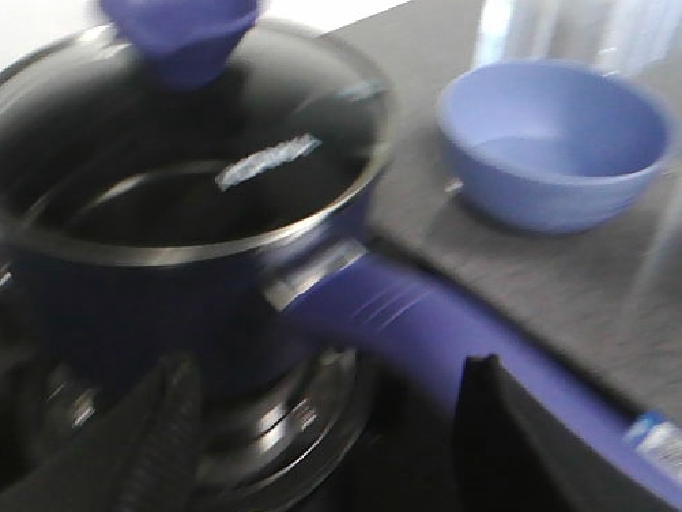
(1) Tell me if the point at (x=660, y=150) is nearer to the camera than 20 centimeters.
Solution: No
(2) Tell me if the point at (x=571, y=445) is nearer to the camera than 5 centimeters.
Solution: No
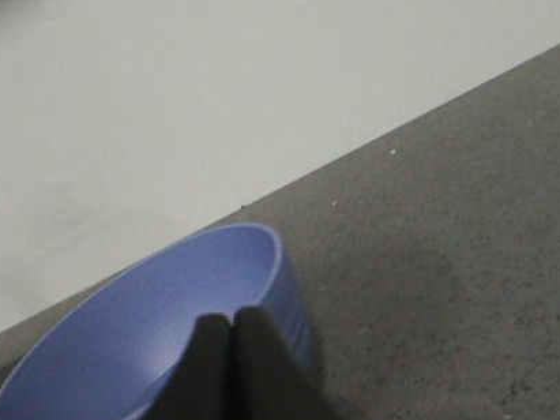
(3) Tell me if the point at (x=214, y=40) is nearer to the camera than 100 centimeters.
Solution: Yes
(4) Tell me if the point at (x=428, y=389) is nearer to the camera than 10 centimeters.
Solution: No
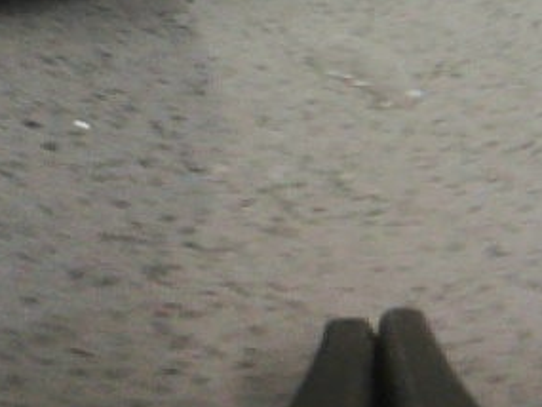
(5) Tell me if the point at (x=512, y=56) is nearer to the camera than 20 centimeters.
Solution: No
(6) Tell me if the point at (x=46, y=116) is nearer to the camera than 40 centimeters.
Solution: Yes
